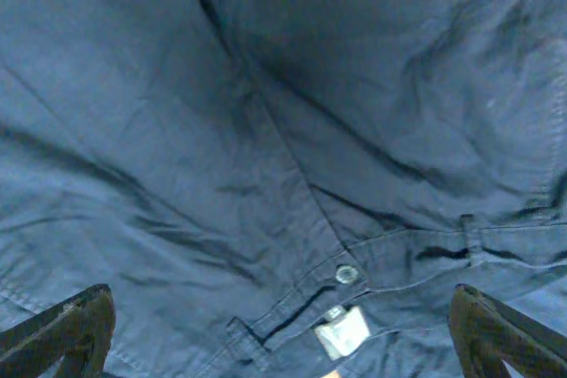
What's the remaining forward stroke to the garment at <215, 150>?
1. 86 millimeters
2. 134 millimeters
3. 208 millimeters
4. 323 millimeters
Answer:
3.
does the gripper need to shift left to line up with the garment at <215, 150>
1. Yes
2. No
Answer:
1.
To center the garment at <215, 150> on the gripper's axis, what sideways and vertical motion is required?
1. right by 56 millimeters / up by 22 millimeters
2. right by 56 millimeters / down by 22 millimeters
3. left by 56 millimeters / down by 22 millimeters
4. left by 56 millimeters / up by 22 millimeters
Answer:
3.
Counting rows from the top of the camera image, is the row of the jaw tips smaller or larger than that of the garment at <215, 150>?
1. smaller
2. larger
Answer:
2.
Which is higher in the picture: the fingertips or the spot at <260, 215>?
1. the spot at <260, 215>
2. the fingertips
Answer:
1.
